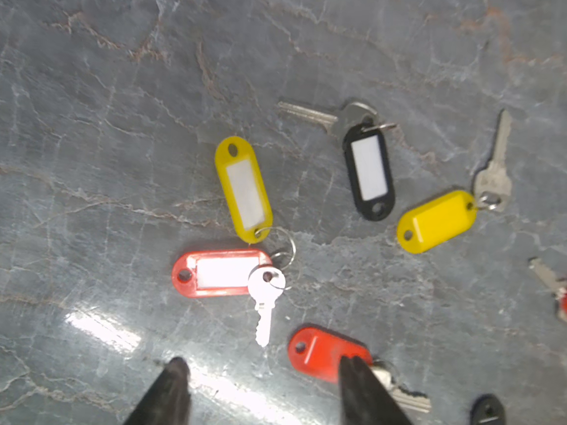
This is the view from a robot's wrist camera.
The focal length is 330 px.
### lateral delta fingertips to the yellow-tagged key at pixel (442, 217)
right: 9.7 cm

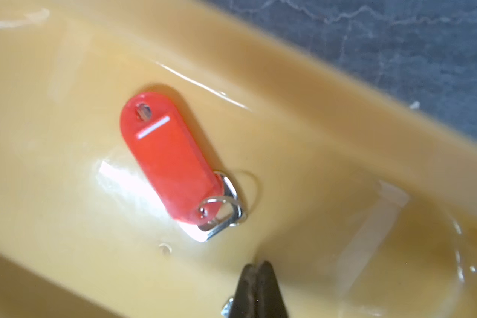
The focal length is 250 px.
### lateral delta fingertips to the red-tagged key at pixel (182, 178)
left: 2.8 cm

